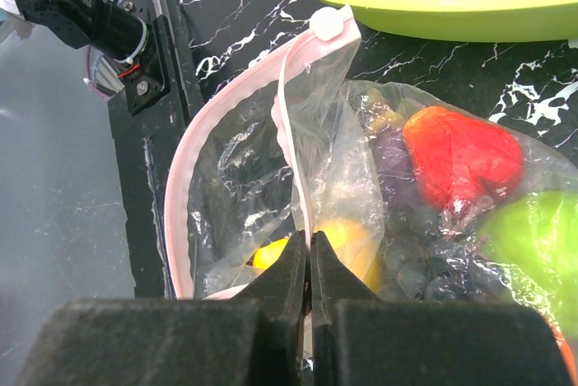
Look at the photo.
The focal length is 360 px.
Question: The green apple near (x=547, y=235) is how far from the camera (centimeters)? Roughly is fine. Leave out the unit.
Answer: 16

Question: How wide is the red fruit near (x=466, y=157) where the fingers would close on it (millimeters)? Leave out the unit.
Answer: 55

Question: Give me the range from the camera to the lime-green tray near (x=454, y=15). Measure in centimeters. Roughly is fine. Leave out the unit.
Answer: 21

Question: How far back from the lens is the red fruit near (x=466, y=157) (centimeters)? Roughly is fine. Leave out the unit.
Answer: 19

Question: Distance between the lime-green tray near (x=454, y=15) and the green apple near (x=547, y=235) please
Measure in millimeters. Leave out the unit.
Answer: 137

